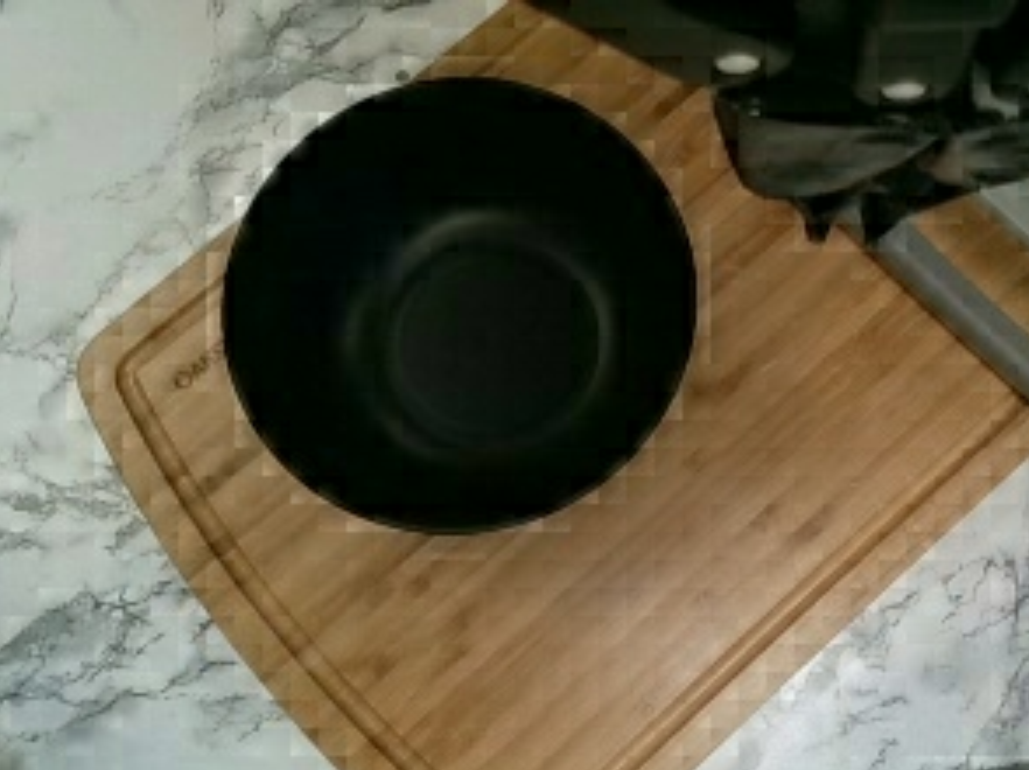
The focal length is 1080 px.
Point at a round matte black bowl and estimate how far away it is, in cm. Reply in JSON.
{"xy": [463, 278], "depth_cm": 45.0}
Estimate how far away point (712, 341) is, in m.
0.447
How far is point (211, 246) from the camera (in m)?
0.457
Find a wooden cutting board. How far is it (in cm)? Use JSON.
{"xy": [512, 673], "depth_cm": 42.3}
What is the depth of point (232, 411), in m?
0.445
